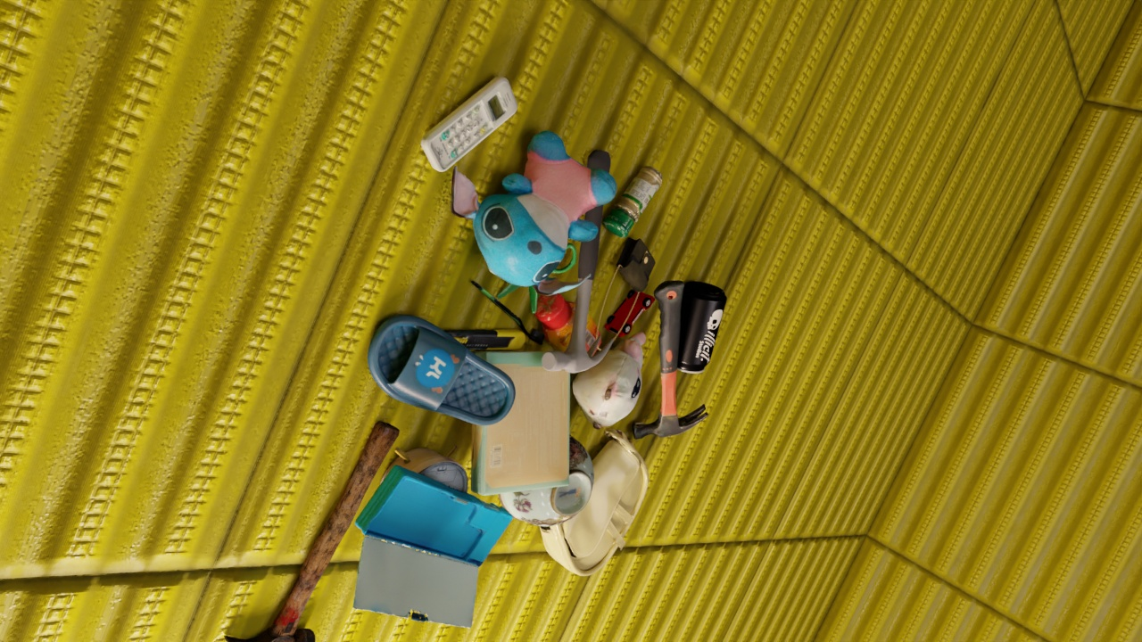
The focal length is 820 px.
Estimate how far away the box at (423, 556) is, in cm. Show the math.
Endpoints: (424, 475), (371, 612)
True size: about 19.2 cm
Size in the image = sqrt((424 - 371)^2 + (612 - 475)^2) = 147 px
Depth = focal length * true size / size in the image = 820 * 19.2 / 147 = 107.1 cm
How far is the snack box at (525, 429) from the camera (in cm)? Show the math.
Endpoints: (521, 352), (521, 491)
True size: about 19.4 cm
Size in the image = 491 - 352 = 139 px
Depth = focal length * true size / size in the image = 820 * 19.4 / 139 = 114.4 cm
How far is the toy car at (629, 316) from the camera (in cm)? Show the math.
Endpoints: (645, 293), (612, 333)
True size: about 8.3 cm
Size in the image = sqrt((645 - 612)^2 + (333 - 293)^2) = 52 px
Depth = focal length * true size / size in the image = 820 * 8.3 / 52 = 130.9 cm
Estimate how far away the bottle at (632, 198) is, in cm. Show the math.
Endpoints: (654, 167), (611, 233)
True size: about 11.5 cm
Size in the image = sqrt((654 - 611)^2 + (233 - 167)^2) = 79 px
Depth = focal length * true size / size in the image = 820 * 11.5 / 79 = 119.4 cm
